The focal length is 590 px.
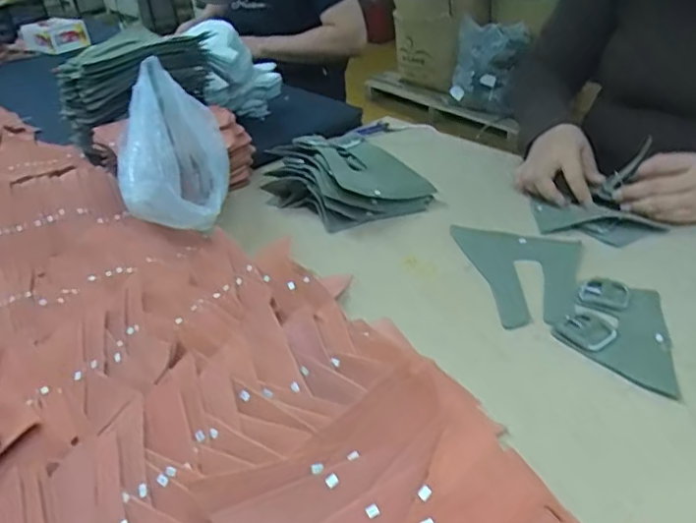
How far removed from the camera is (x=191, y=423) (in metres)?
0.425

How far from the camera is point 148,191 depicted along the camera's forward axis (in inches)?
27.59

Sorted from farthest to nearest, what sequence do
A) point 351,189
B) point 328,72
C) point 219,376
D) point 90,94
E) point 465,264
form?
point 328,72 > point 90,94 > point 351,189 > point 465,264 > point 219,376

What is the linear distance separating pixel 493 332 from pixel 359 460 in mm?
249

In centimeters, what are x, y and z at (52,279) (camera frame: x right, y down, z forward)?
(-34.1, 2.1, 68.7)

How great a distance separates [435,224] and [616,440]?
1.143ft

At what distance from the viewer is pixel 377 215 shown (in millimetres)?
783

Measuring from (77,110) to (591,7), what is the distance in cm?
77.7

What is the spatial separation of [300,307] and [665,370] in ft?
1.076

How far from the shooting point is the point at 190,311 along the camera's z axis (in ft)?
1.836

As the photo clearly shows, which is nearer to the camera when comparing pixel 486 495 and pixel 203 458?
pixel 486 495

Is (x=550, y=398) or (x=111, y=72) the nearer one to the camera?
(x=550, y=398)

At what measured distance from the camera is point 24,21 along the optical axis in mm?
1553

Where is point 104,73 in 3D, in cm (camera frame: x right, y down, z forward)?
(-36.1, -27.9, 88.2)

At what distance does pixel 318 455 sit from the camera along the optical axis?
0.368 metres

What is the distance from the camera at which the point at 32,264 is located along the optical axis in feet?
2.264

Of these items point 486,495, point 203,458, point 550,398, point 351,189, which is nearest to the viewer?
point 486,495

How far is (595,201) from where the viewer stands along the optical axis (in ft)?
2.440

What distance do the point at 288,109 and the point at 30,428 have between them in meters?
0.824

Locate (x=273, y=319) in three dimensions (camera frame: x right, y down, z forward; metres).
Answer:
(-0.065, 0.051, 0.524)

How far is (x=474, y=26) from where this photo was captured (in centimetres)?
252.2

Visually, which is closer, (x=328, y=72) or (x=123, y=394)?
(x=123, y=394)

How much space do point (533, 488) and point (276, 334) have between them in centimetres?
23.5
